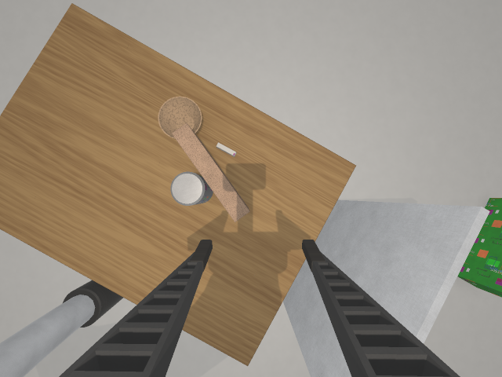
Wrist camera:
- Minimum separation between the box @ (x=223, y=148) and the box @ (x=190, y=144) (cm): 2
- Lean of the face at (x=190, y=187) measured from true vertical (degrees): 90
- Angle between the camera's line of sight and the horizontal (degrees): 87
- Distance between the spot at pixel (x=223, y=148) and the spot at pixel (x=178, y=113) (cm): 14
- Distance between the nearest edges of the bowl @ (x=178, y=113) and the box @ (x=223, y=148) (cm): 5
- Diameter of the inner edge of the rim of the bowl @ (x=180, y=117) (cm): 9
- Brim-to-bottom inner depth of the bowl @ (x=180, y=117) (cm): 4
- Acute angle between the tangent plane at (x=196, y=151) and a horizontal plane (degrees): 0
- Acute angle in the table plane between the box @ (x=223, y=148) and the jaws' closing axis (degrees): 28
